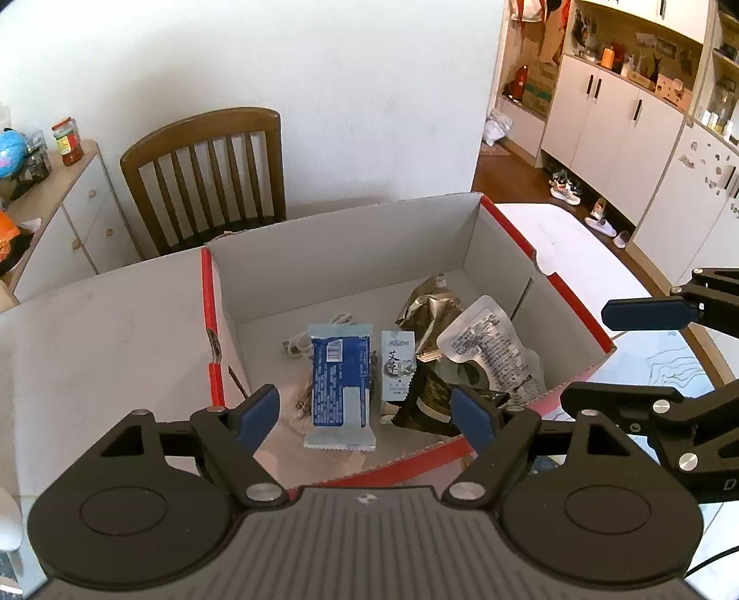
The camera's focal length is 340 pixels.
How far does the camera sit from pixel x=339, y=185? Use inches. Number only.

44.5

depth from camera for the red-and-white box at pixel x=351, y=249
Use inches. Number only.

13.1

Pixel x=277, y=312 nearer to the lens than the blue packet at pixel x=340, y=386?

Nope.

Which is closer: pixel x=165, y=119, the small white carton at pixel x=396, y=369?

small white carton at pixel x=396, y=369

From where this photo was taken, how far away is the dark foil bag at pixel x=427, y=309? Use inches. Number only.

12.3

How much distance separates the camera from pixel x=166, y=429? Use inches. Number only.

3.2

